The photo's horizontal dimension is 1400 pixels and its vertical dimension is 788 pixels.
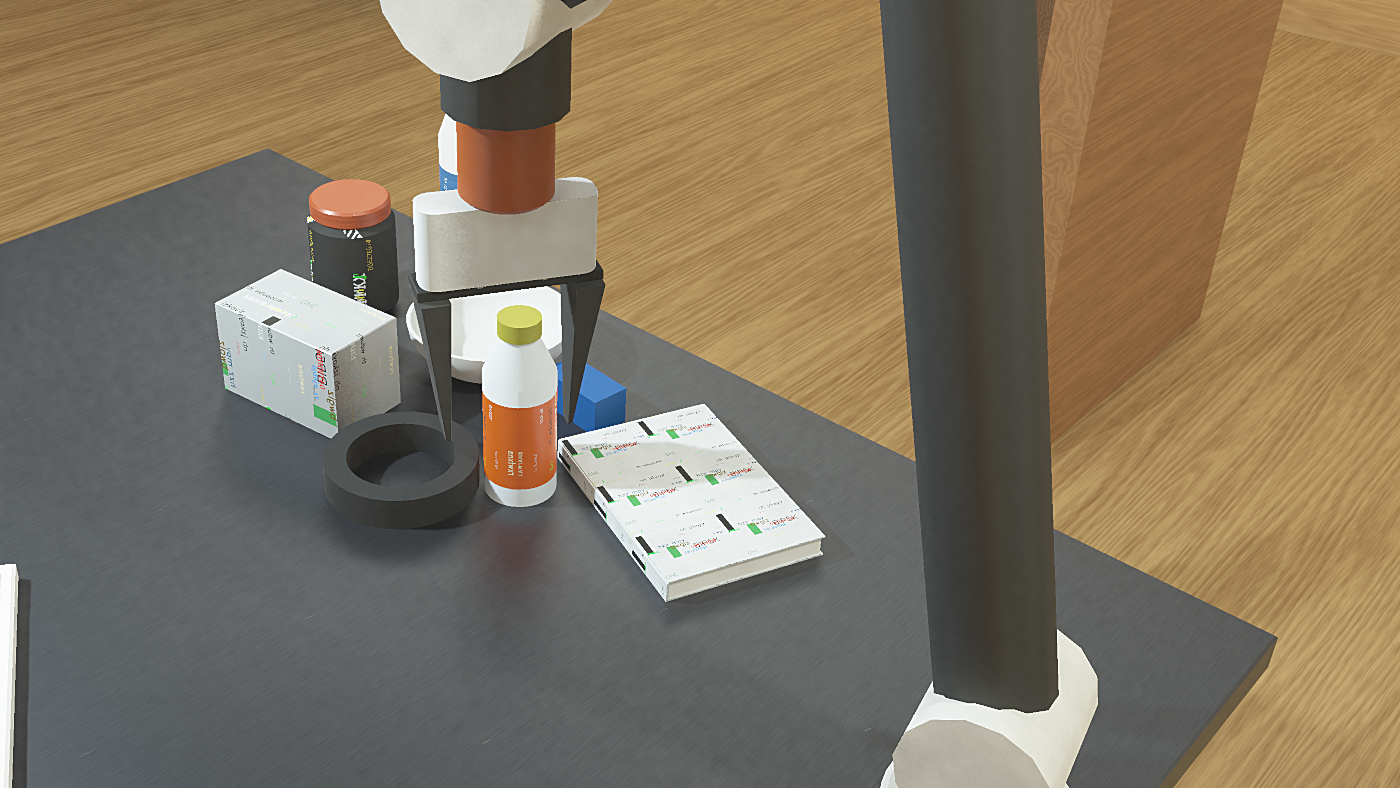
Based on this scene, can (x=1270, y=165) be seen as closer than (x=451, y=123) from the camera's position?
No

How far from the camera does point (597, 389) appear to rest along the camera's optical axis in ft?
3.929

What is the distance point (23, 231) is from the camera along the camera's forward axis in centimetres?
285.9

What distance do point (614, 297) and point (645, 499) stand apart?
1693mm

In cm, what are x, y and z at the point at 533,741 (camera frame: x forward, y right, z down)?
(93.7, -9.7, 20.2)

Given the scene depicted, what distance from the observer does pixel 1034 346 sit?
71.1cm

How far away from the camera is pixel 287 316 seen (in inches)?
46.11

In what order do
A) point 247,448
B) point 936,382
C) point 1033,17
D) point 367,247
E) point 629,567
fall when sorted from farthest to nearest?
point 367,247 → point 247,448 → point 629,567 → point 936,382 → point 1033,17

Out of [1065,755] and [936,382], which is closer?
[936,382]

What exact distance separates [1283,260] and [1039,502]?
2501 millimetres

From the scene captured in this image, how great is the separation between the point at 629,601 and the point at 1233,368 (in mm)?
1914

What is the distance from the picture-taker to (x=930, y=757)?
0.809 m

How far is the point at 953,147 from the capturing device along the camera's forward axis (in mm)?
660

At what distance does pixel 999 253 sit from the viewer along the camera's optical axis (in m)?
0.681

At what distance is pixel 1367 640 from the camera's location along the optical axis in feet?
7.013

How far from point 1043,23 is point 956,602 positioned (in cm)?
292.0

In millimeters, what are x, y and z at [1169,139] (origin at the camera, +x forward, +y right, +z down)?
(2360, 688, -373)
